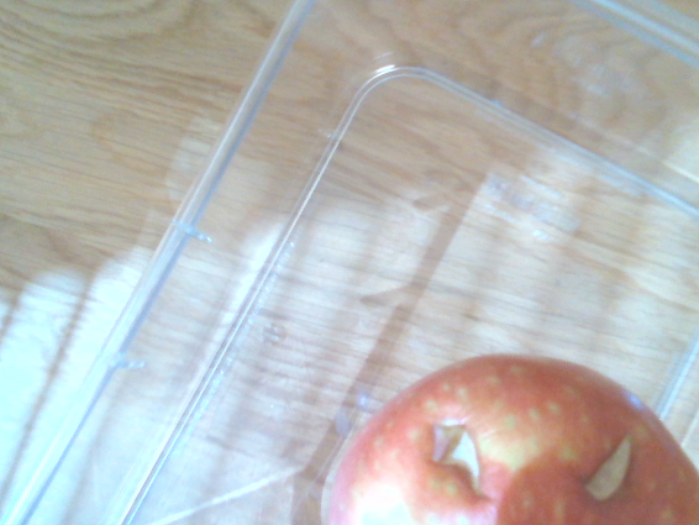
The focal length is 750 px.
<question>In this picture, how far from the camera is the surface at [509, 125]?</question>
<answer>It's 27cm away.</answer>
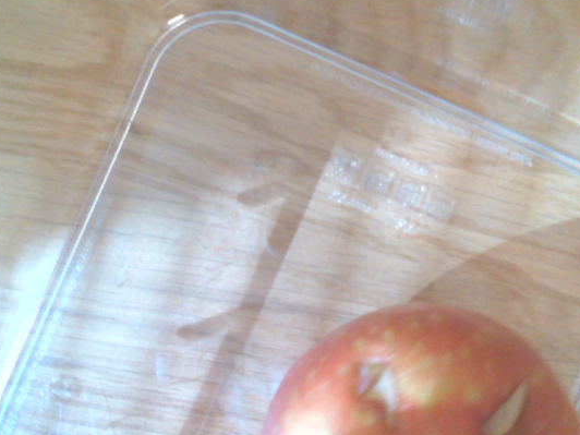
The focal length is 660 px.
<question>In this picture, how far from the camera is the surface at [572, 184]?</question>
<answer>It's 26cm away.</answer>
